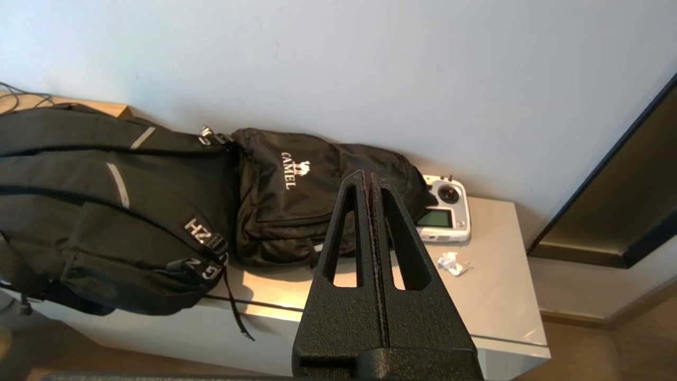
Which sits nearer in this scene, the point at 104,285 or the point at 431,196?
the point at 104,285

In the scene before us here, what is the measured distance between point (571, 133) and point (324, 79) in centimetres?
48.6

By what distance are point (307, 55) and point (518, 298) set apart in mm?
599

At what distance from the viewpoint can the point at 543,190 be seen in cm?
77.4

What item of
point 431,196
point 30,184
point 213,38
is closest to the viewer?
point 30,184

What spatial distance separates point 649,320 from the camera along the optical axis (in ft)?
4.07

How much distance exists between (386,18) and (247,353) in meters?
0.78

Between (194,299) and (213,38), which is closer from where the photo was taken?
(194,299)

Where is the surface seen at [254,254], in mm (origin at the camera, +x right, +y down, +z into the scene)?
(-158, 109, 639)

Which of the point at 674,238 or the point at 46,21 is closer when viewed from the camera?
the point at 46,21

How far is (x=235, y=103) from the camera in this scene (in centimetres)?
71.2

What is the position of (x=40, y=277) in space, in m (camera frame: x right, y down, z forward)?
(-0.399, 0.108, 0.454)

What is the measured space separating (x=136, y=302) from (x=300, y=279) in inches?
10.62

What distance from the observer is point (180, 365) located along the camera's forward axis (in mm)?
1046

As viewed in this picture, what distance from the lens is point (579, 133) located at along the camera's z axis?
652 mm

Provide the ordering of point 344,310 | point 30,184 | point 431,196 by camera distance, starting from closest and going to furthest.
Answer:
point 344,310, point 30,184, point 431,196

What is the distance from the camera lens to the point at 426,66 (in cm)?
59.4

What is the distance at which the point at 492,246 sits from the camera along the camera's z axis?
723 millimetres

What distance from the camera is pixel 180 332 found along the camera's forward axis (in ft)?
2.64

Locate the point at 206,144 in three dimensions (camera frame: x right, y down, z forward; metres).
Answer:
(-0.254, -0.099, 0.655)

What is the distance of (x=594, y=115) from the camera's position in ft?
2.03

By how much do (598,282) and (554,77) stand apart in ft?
2.54

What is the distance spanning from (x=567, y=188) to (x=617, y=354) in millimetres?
816
